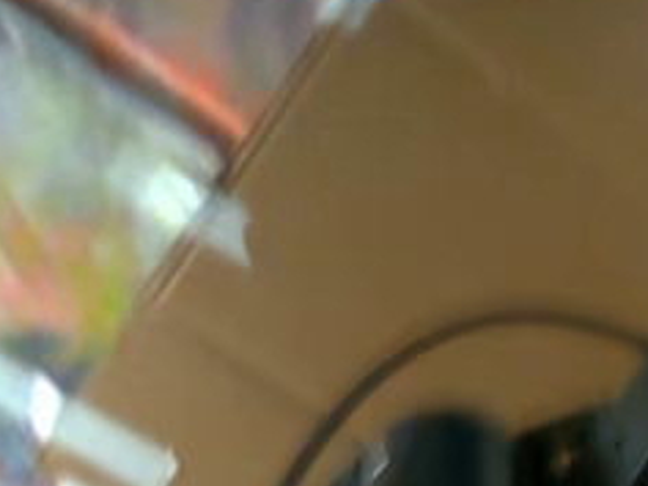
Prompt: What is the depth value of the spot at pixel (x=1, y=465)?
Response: 94.0 cm

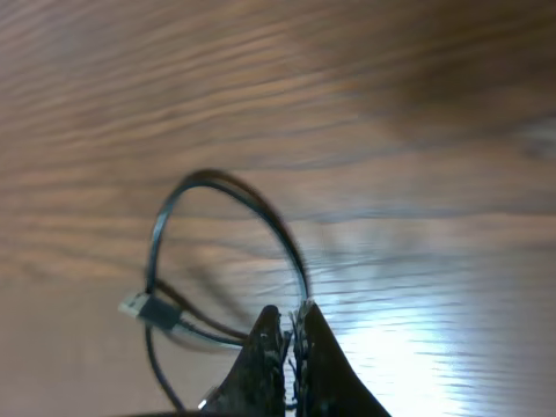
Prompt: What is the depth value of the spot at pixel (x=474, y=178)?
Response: 15.1 cm

